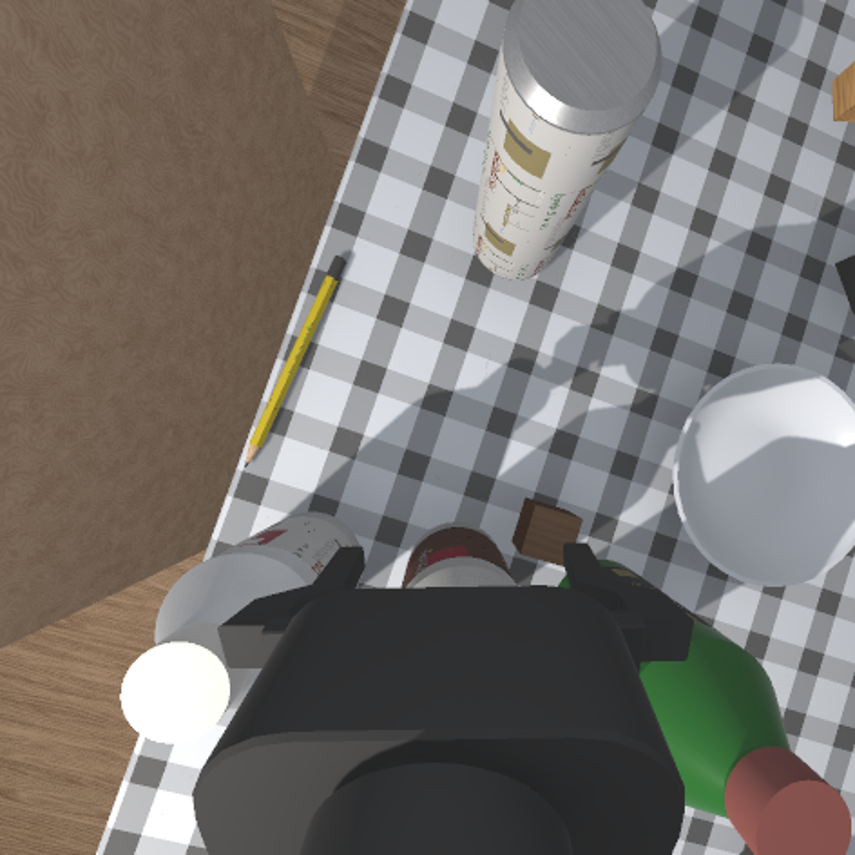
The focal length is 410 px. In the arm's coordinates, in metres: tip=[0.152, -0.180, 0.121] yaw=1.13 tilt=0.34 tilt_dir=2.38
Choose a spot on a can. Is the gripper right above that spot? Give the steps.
Can: at (558, 122)
Where the gripper would land: (454, 508)
Error right in the image ≈ 0.031 m
Error up in the image ≈ 0.145 m
Image right, in the arm's axes = (cos(yaw), sin(yaw)) = (cos(1.13), sin(1.13)) = (0.427, 0.904)
Image up, in the arm's axes = (-sin(yaw), cos(yaw)) = (-0.904, 0.427)
Move = error right × image right + error up × image up = 0.031 × (0.427, 0.904) + 0.145 × (-0.904, 0.427) = (-0.118, 0.090) m
New position = tip + move = (0.152, -0.180) + (-0.118, 0.090) = (0.034, -0.090) m
Distance to move = √((-0.118)² + 0.090²) = 0.148 m
Lined up (within 0.02 m)? 0.148 ≥ 0.02, so no
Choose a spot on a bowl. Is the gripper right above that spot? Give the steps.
Bowl: at (774, 475)
Where the gripper would land: (454, 508)
Error right in the image ≈ 0.215 m
Error up in the image ≈ 0.016 m
Image right, in the arm's axes = (cos(yaw), sin(yaw)) = (cos(1.13), sin(1.13)) = (0.427, 0.904)
Image up, in the arm's axes = (-sin(yaw), cos(yaw)) = (-0.904, 0.427)
Move = error right × image right + error up × image up = 0.215 × (0.427, 0.904) + 0.016 × (-0.904, 0.427) = (0.077, 0.201) m
New position = tip + move = (0.152, -0.180) + (0.077, 0.201) = (0.229, 0.021) m
Distance to move = √(0.077² + 0.201²) = 0.215 m
Lined up (within 0.02 m)? 0.215 ≥ 0.02, so no
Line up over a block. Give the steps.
Block: at (546, 531)
Where the gripper would land: (454, 508)
Error right in the image ≈ 0.051 m
Error up in the image ≈ -0.010 m
Image right, in the arm's axes = (cos(yaw), sin(yaw)) = (cos(1.13), sin(1.13)) = (0.427, 0.904)
Image up, in the arm's axes = (-sin(yaw), cos(yaw)) = (-0.904, 0.427)
Move = error right × image right + error up × image up = 0.051 × (0.427, 0.904) + (-0.010) × (-0.904, 0.427) = (0.031, 0.042) m
New position = tip + move = (0.152, -0.180) + (0.031, 0.042) = (0.183, -0.138) m
Distance to move = √(0.031² + 0.042²) = 0.052 m
Lined up to begin with (within 0.02 m)? 0.052 ≥ 0.02, so no
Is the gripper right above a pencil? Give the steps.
Pencil: at (296, 357)
Where the gripper would land: (454, 508)
Error right in the image ≈ -0.091 m
Error up in the image ≈ 0.092 m
Image right, in the arm's axes = (cos(yaw), sin(yaw)) = (cos(1.13), sin(1.13)) = (0.427, 0.904)
Image up, in the arm's axes = (-sin(yaw), cos(yaw)) = (-0.904, 0.427)
Move = error right × image right + error up × image up = -0.091 × (0.427, 0.904) + 0.092 × (-0.904, 0.427) = (-0.122, -0.043) m
New position = tip + move = (0.152, -0.180) + (-0.122, -0.043) = (0.030, -0.223) m
Distance to move = √((-0.122)² + (-0.043)²) = 0.129 m
Lined up (within 0.02 m)? 0.129 ≥ 0.02, so no
